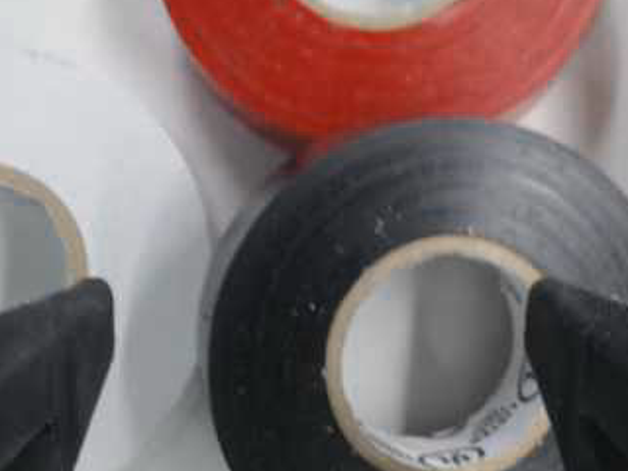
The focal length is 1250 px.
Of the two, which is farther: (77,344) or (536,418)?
(536,418)

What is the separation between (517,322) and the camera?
201 mm

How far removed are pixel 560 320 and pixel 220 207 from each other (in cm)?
8.4

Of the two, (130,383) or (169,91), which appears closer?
(130,383)

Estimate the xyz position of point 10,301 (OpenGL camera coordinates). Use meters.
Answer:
(-0.051, -0.011, -0.210)

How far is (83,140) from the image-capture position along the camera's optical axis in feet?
0.648

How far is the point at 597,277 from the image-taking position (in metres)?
0.180

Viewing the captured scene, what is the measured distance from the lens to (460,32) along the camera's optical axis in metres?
0.198

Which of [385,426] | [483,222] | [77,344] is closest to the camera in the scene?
[77,344]

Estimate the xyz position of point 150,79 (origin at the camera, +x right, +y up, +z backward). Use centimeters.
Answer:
(-2.8, 2.7, -21.6)

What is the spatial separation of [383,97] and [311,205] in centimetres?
2.8

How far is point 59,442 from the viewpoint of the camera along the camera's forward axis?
146 mm

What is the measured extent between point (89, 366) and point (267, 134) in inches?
2.56

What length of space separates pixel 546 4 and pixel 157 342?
0.081 m

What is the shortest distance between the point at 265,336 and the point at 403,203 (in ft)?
0.090

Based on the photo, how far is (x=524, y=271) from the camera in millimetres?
179

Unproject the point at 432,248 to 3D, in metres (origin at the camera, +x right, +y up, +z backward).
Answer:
(0.017, -0.002, -0.179)

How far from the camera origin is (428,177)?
0.178 metres

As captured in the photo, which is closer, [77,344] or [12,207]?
[77,344]

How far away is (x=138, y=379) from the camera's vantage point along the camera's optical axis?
0.627 feet

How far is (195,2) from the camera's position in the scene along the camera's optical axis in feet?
0.655

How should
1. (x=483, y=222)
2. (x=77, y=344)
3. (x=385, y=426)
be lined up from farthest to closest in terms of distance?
(x=385, y=426) → (x=483, y=222) → (x=77, y=344)

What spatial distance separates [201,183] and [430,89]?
0.143 ft
